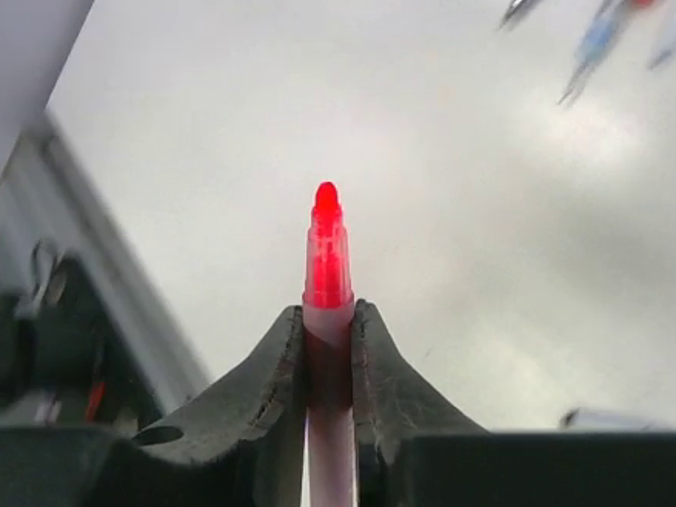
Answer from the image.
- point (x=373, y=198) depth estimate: 345 mm.
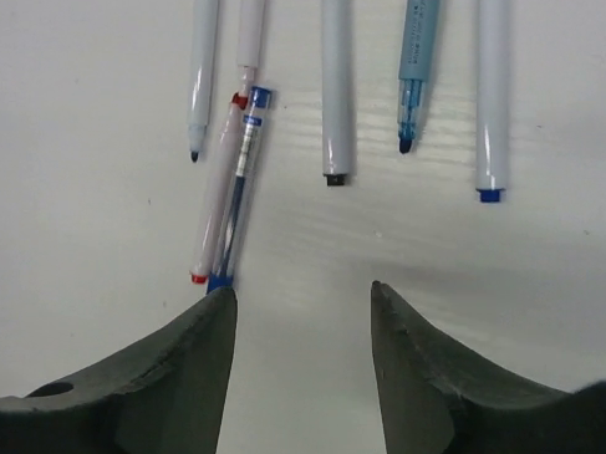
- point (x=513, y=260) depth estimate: 169 mm.
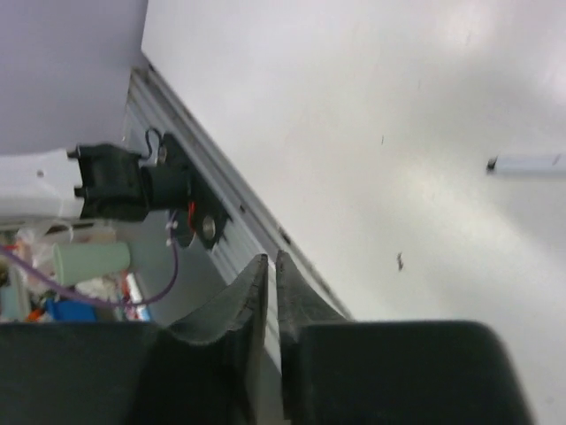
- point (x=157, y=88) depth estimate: 573 mm.
